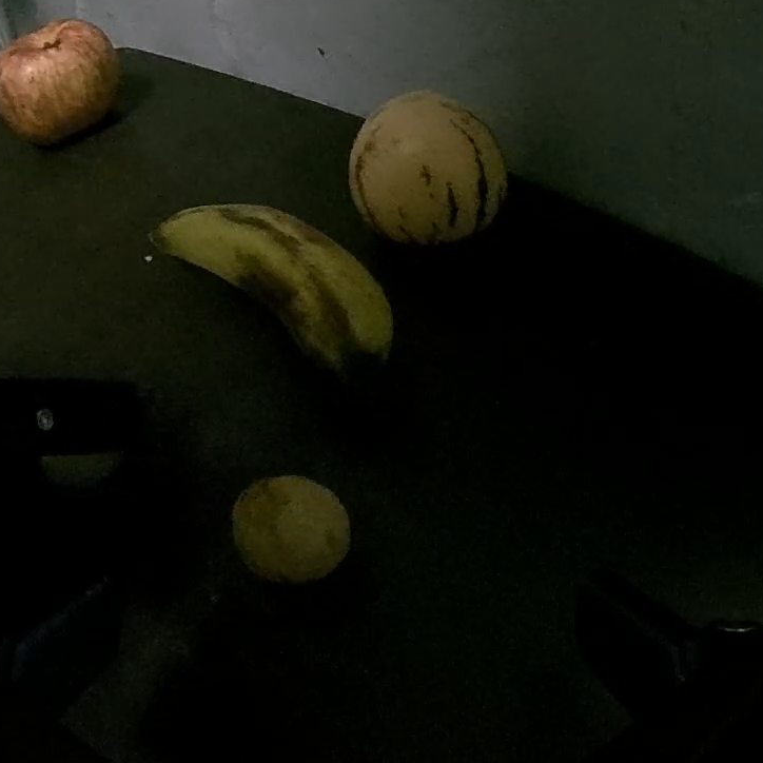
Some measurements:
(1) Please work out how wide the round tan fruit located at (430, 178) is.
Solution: approximately 5 cm
